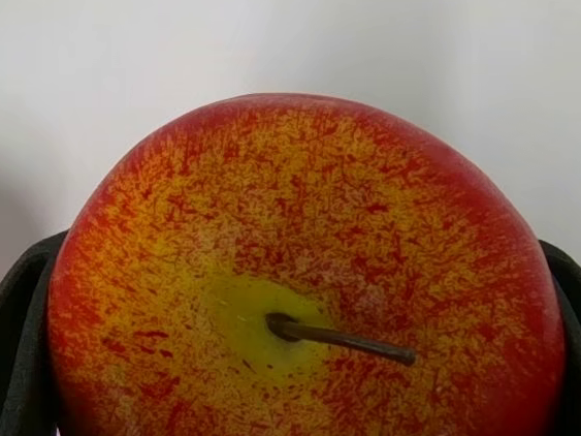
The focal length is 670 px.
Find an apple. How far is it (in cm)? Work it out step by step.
Location: (303, 323)
Endpoints: (50, 347), (562, 347)
Size in the image = 562 − 50 = 512 px
Physical size ≈ 7.3 cm
Distance = focal length × physical size ÷ size in the image = 670 × 7.3 ÷ 512 = 9.6 cm
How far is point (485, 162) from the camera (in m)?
0.330
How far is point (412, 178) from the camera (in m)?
0.096
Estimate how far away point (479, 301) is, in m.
0.090
